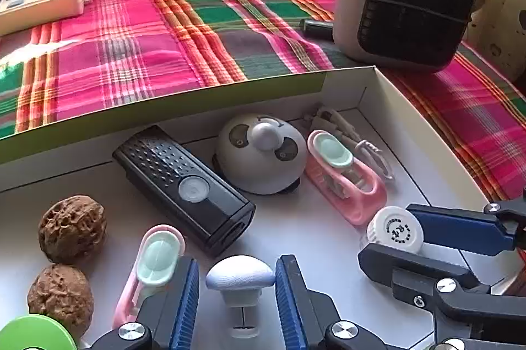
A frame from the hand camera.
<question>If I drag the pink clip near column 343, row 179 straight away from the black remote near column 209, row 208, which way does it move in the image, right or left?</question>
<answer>Right</answer>
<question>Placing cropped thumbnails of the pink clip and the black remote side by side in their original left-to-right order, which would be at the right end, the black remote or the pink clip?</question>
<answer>The pink clip</answer>
